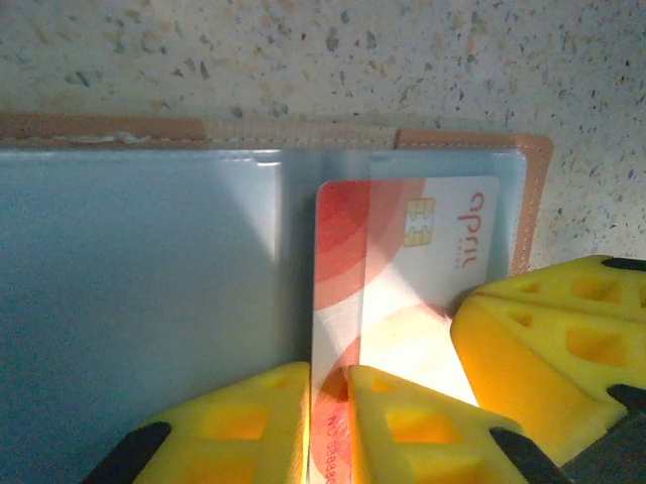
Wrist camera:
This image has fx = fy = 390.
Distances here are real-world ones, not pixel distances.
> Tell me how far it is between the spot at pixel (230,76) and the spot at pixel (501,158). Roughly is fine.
It comes to 74 mm.
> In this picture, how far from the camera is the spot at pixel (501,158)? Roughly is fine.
Approximately 107 mm.
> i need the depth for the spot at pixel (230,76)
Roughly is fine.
The camera is 74 mm from the spot at pixel (230,76).
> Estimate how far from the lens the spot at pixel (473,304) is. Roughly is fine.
97 mm from the camera.
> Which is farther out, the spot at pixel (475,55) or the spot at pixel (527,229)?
The spot at pixel (527,229), by depth.
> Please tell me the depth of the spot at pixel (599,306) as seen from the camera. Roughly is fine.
Looks like 87 mm.
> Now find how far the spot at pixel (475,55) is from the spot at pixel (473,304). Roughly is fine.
About 64 mm apart.
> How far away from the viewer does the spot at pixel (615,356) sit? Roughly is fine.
Roughly 79 mm.
